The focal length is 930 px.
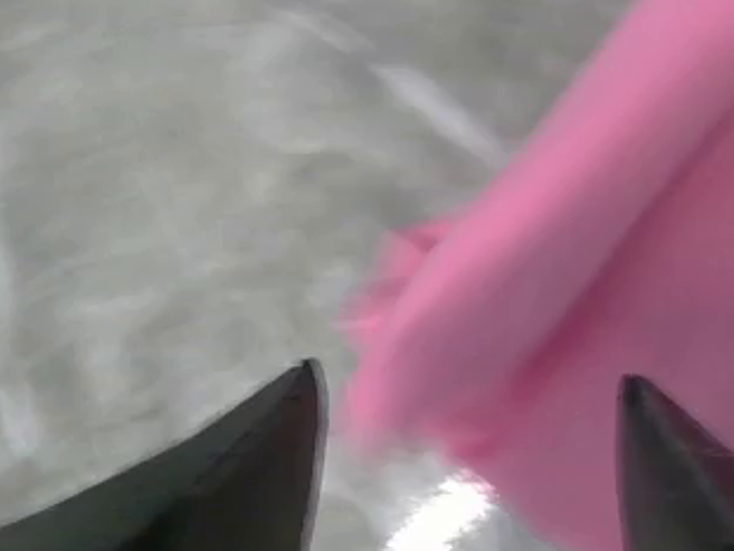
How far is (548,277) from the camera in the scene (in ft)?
0.62

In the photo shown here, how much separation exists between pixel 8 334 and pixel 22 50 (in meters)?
0.08

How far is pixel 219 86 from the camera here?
243mm

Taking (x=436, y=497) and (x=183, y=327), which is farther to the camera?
(x=183, y=327)

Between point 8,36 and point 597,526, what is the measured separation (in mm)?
202

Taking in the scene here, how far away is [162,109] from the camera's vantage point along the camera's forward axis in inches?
9.83

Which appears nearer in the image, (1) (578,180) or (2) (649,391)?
(2) (649,391)

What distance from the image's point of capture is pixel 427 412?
211 mm

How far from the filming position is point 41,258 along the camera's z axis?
26.5 centimetres

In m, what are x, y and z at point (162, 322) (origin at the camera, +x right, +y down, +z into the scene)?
(-0.052, 0.012, 0.250)

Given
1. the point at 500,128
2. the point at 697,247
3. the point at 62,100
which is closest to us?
the point at 697,247

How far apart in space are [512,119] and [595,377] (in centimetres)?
6.3

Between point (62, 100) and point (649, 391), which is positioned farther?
point (62, 100)

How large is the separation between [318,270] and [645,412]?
0.400 ft

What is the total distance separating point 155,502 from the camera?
94 millimetres

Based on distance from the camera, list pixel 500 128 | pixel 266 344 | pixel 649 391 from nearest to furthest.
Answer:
pixel 649 391 < pixel 500 128 < pixel 266 344

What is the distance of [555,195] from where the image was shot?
0.18 meters

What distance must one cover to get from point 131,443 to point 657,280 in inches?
5.72

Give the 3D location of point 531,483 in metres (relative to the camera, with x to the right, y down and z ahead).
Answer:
(0.037, 0.047, 0.204)

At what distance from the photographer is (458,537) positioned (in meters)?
0.22

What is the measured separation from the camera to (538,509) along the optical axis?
207mm

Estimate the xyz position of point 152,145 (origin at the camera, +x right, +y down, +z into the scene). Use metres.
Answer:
(-0.054, -0.034, 0.251)

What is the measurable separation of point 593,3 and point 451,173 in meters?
0.05
